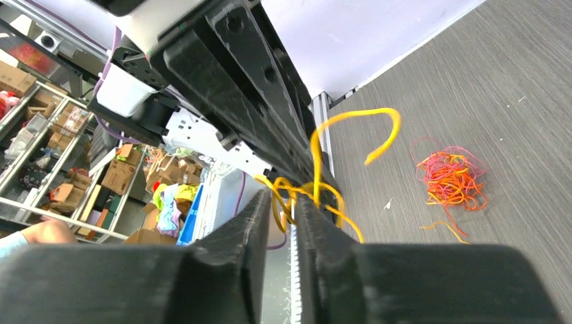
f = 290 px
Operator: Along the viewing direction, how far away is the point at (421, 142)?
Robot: 0.504 m
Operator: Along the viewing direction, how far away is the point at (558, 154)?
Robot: 0.354 m
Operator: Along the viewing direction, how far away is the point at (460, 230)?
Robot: 0.395 m
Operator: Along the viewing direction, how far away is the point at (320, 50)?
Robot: 0.706 m
